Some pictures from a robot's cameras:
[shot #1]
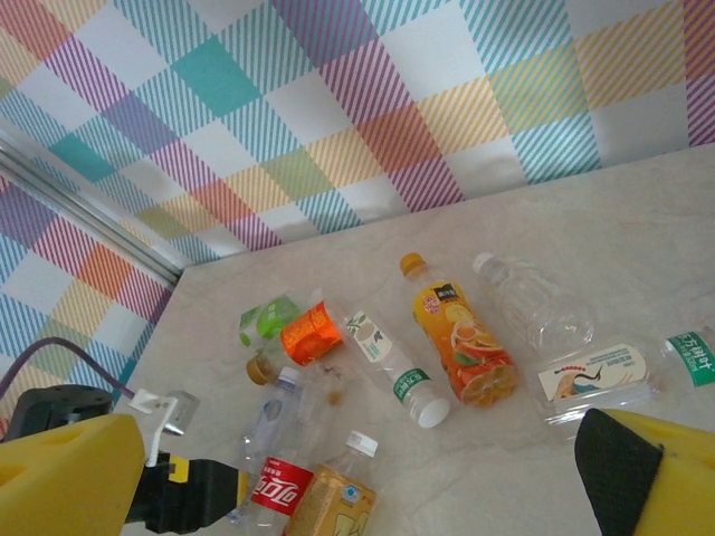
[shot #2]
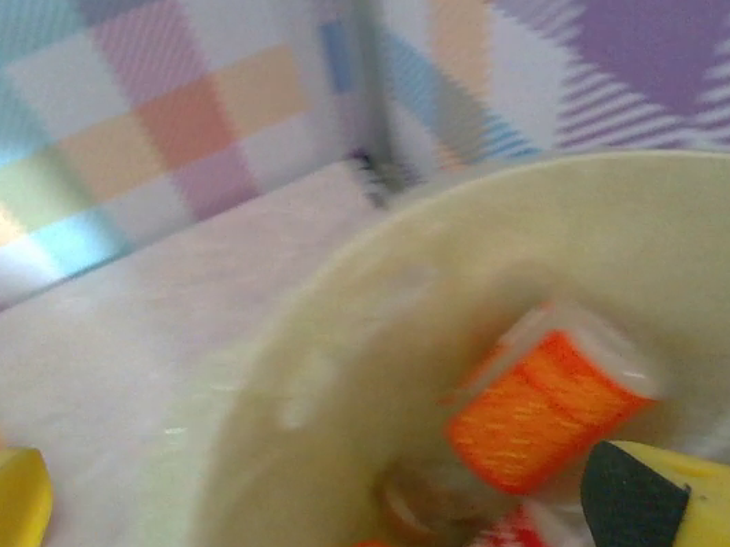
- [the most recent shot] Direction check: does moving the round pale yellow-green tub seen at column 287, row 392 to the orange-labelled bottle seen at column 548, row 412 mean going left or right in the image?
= right
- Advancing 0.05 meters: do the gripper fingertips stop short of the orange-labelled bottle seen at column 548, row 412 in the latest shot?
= yes
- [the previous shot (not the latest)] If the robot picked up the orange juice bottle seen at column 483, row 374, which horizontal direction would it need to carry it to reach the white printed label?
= right
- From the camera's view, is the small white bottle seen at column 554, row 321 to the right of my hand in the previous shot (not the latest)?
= yes
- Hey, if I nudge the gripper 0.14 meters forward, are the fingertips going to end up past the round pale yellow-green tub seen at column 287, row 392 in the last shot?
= yes
